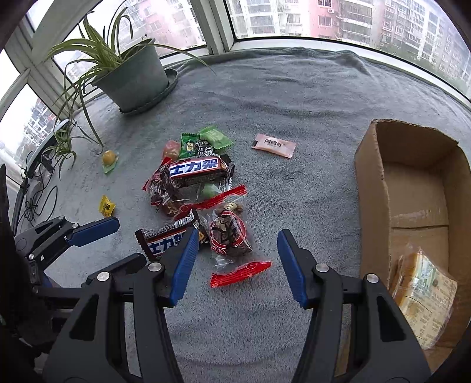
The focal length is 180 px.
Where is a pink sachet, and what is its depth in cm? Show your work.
Location: (283, 148)
Edge pixels: (254, 140), (294, 151)
Size in the image = √((294 − 254)² + (151 − 140)²) = 41 px
Physical size ≈ 4.9 cm
Distance = focal length × physical size / size in the image = 180 × 4.9 / 41 = 21.5 cm
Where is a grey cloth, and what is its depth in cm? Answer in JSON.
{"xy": [244, 331], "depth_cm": 12.9}
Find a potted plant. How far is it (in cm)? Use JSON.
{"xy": [131, 76], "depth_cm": 23.7}
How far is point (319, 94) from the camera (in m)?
0.231
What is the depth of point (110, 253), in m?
0.192
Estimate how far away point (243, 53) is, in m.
0.315
